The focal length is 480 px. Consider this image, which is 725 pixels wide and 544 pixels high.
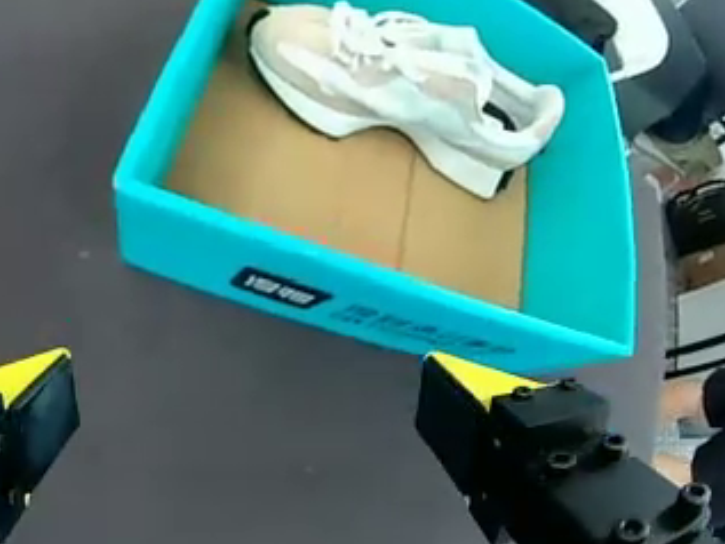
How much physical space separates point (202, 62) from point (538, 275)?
1.182 ft

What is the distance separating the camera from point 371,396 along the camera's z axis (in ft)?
1.25

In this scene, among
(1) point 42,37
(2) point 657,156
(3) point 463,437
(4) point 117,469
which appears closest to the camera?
(3) point 463,437

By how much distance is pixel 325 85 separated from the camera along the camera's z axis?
36.1cm

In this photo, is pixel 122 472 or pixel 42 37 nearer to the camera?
pixel 122 472

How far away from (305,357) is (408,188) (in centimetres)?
18.0

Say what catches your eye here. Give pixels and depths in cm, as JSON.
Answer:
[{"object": "beige shoe", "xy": [401, 92], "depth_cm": 35.9}]

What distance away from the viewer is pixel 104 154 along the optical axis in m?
0.33

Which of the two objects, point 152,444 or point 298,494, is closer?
point 152,444

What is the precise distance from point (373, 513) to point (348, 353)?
0.451 ft

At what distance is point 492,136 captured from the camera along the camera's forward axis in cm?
38.5

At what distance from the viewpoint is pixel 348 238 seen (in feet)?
1.31

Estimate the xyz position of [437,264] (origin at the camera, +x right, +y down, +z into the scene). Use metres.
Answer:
(0.068, -0.006, 0.433)

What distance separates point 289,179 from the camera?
388 millimetres

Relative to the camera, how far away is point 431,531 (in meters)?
0.38

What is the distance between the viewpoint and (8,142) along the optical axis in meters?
0.29

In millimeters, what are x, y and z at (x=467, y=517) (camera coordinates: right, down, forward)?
(107, 227, 398)

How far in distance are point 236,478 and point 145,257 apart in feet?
0.57
